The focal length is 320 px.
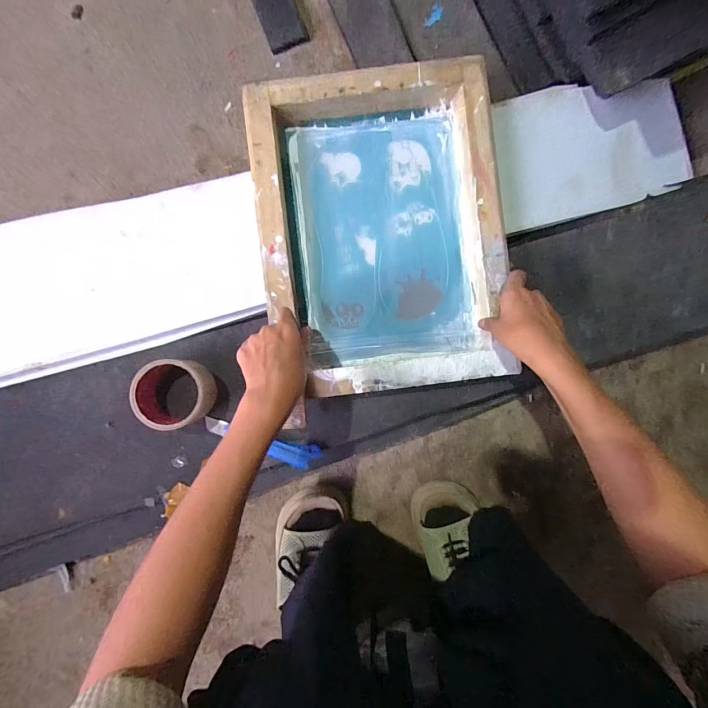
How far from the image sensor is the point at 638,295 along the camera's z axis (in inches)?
17.63

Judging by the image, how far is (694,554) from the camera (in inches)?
8.56

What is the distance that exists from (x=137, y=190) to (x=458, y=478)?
67.2 cm

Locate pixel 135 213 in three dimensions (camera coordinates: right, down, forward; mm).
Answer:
(-294, -189, 430)

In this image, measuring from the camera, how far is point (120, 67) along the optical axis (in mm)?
506

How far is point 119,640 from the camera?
20.4 centimetres

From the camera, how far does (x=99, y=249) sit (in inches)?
17.20

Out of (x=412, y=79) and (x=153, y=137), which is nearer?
(x=412, y=79)

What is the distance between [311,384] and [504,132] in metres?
0.455

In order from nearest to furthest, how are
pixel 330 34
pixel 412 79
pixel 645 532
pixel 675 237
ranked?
1. pixel 645 532
2. pixel 412 79
3. pixel 675 237
4. pixel 330 34

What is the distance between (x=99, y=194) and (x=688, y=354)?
941 mm

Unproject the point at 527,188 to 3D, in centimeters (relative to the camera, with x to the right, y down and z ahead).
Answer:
(25.0, -23.9, 46.1)

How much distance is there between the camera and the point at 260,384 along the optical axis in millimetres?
303

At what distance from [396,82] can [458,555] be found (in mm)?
641

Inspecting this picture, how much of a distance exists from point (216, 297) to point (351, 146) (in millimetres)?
304

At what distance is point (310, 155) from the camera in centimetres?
44.8

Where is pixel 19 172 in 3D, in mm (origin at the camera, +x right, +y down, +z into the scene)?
(-511, -278, 489)

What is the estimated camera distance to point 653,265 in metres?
0.457

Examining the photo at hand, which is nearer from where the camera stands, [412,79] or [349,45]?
[412,79]

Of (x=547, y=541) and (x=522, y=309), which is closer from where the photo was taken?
(x=522, y=309)

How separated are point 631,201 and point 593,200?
6.4 cm

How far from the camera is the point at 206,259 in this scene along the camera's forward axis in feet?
1.619

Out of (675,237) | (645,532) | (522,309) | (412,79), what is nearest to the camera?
(645,532)
